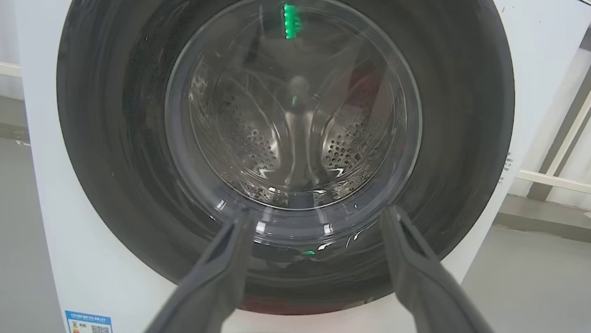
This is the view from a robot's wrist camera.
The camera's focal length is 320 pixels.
Determine the distance from the perforated steel drum at (295, 148) to the spot at pixel (540, 201). Measure in m. Number only.
=> 1.640
Given the spot at pixel (356, 85) and the spot at pixel (567, 290), return the one closer to the camera.
=> spot at pixel (356, 85)
Tell me the distance from the camera to the perforated steel drum at (295, 148). Measure in m. Number only.
=> 0.427
How far from the camera would you say the spot at pixel (540, 201) is? Measure in m. Number only.
=> 1.470
